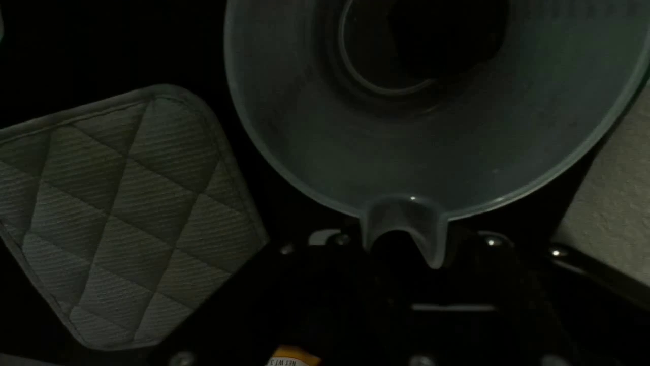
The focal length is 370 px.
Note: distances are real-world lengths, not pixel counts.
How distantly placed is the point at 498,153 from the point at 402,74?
0.088 meters

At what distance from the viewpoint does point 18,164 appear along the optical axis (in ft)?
0.890

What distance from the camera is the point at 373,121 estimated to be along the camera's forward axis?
8.65 inches

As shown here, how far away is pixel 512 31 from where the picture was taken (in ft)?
0.624

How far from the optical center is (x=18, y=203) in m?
0.285

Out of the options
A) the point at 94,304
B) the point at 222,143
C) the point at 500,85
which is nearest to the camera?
the point at 500,85

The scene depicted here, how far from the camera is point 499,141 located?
0.548 ft

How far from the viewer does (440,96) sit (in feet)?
0.714

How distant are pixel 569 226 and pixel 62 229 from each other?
38.2 cm

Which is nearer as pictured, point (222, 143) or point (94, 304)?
point (222, 143)

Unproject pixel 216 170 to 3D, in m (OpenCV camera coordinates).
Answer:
(-0.079, -0.010, 0.262)

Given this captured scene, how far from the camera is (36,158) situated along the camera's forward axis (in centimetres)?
26.9

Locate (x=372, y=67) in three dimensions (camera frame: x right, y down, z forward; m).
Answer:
(0.027, -0.071, 0.226)

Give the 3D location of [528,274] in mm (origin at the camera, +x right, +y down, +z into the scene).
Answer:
(54, 24, 101)

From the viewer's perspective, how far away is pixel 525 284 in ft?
0.313

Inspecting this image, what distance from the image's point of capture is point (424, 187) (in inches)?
6.45

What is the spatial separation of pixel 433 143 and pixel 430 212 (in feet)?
0.178

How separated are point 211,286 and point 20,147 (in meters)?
0.170

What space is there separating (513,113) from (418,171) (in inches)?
1.98

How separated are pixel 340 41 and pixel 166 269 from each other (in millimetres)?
220

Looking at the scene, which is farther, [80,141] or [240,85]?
[80,141]

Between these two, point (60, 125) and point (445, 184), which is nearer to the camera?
point (445, 184)

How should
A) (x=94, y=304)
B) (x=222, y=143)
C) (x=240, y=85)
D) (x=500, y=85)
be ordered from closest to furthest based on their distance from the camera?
1. (x=240, y=85)
2. (x=500, y=85)
3. (x=222, y=143)
4. (x=94, y=304)
